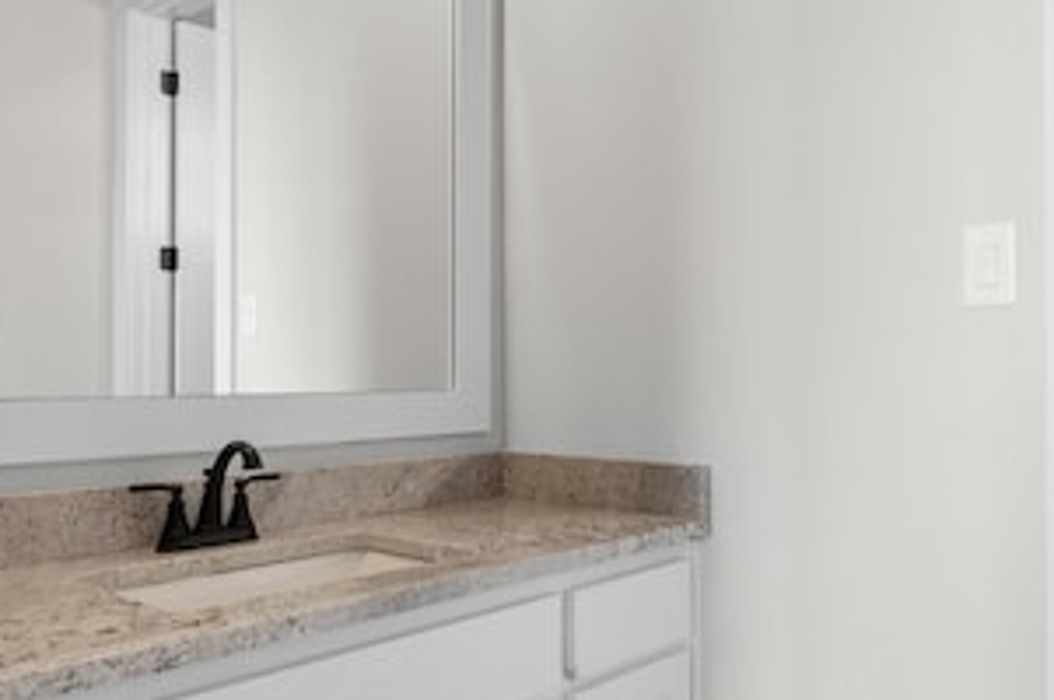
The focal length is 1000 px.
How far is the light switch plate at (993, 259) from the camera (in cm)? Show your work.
Edges: (989, 222), (989, 307)
Physical size ≈ 13.2 cm
Apparent size = 307 − 222 = 85 px
Distance from the camera = focal length × physical size ÷ apparent size = 1000 × 13.2 ÷ 85 = 155.3 cm
